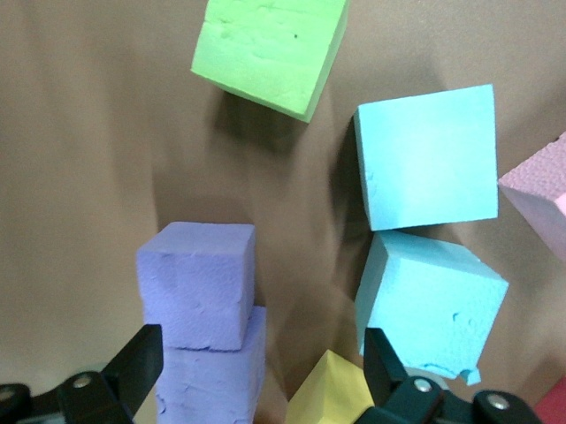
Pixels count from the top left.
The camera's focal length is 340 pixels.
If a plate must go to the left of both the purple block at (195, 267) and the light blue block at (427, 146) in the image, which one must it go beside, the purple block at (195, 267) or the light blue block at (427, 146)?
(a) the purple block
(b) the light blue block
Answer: a
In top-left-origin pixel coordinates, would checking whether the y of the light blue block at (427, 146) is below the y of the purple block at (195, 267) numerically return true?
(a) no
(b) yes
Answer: b
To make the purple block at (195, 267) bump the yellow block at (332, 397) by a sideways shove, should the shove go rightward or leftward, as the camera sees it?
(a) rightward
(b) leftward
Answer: a
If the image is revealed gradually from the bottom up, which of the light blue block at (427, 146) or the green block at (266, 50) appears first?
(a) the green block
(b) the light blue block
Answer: b
